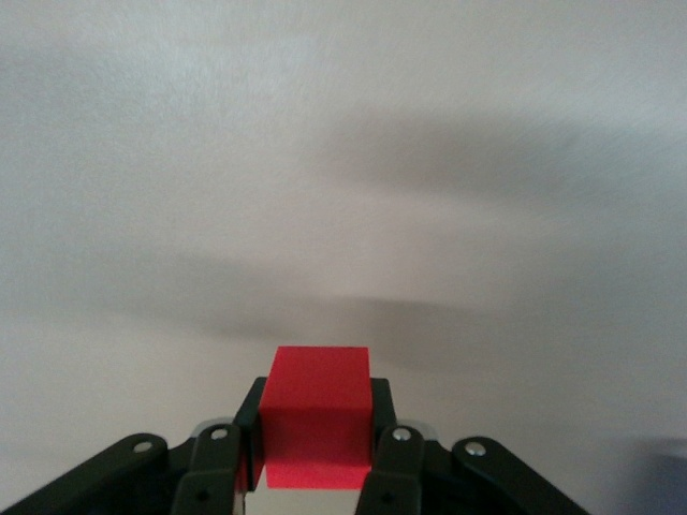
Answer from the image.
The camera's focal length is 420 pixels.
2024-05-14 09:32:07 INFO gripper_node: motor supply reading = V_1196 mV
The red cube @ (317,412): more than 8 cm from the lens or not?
Yep
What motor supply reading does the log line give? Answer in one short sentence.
The motor supply reading is V_1196 mV.
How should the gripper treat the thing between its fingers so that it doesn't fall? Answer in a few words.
Keep a steady, gentle grip.
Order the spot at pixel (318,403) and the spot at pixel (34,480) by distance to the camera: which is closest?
The spot at pixel (318,403)
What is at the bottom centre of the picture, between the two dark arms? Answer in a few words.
A red block.
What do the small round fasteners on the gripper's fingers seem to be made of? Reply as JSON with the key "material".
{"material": "metal"}
